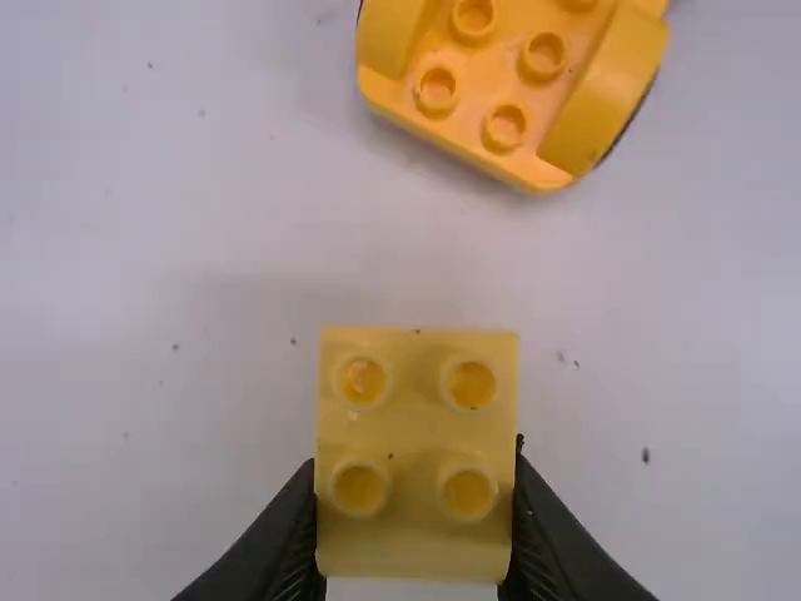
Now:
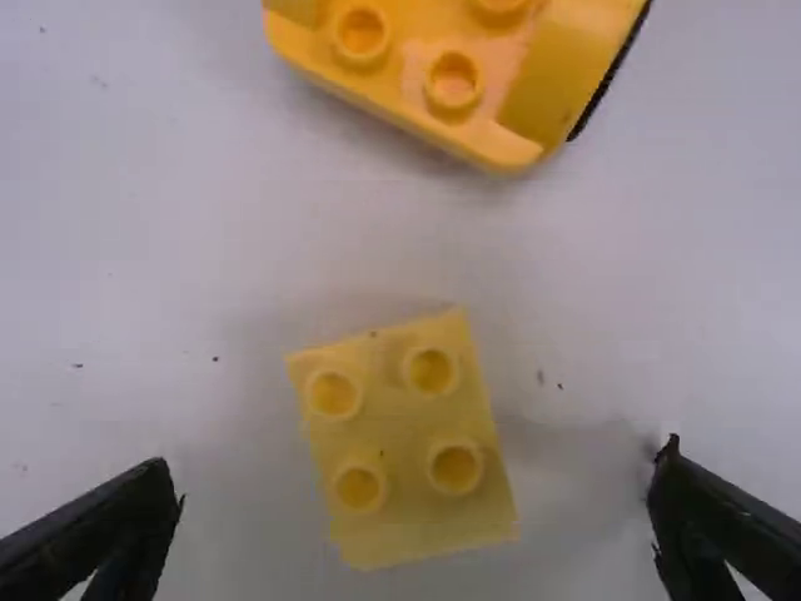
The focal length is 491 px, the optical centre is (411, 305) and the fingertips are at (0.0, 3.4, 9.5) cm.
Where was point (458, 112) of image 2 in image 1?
[509, 148]
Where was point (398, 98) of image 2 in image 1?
[462, 136]
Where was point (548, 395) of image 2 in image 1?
[566, 373]
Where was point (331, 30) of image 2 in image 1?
[411, 82]
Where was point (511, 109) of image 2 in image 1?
[549, 146]
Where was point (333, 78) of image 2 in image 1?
[411, 118]
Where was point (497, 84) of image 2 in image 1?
[539, 127]
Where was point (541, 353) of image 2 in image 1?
[561, 339]
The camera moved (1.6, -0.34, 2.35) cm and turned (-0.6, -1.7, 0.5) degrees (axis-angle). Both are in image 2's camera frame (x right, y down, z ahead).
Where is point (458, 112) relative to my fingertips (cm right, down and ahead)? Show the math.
In image 1: (509, 148)
Lens distortion: small
Corrected for the turn = (509, 148) rotated by (0.6, 1.7, -0.5) degrees = (523, 140)
Shift in x = 523 − 458 = 65 px
Pixels from centre = 523 − 411 = 112 px
Depth = (focal length × move right − pixels from centre × move ahead) ÷ shift = (491 × 1.6 − 112 × 2.35) ÷ 65 = (785.6 − 263.2) ÷ 65 = 522.4 ÷ 65 = 8.0 cm
Right of the camera = (x − centre x) × depth ÷ focal length = (458 − 411) × 8.0 ÷ 491 = 0.8 cm
Down from the camera = (y − centre y) × depth ÷ focal length = (112 − 305) × 8.0 ÷ 491 = -3.1 cm
Offset = (right, down, depth) − fingertips = (0.8, -3.1, 8.0) − (0.0, 3.4, 9.5) = (0.8, -6.5, -1.5) cm
Between the fingers? no
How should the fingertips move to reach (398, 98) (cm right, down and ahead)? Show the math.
In image 1: (462, 136)
Lens distortion: small
Corrected for the turn = (462, 136) rotated by (0.6, 1.7, -0.5) degrees = (475, 129)
Shift in x = 475 − 398 = 77 px
Pixels from centre = 475 − 411 = 64 px
Depth = (focal length × move right − pixels from centre × move ahead) ÷ shift = (491 × 1.6 − 64 × 2.35) ÷ 77 = (785.6 − 150.4) ÷ 77 = 635.2 ÷ 77 = 8.2 cm
Right of the camera = (x − centre x) × depth ÷ focal length = (398 − 411) × 8.2 ÷ 491 = -0.2 cm
Down from the camera = (y − centre y) × depth ÷ focal length = (98 − 305) × 8.2 ÷ 491 = -3.5 cm
Offset = (right, down, depth) − fingertips = (-0.2, -3.5, 8.2) − (0.0, 3.4, 9.5) = (-0.2, -6.9, -1.3) cm
Between the fingers? no
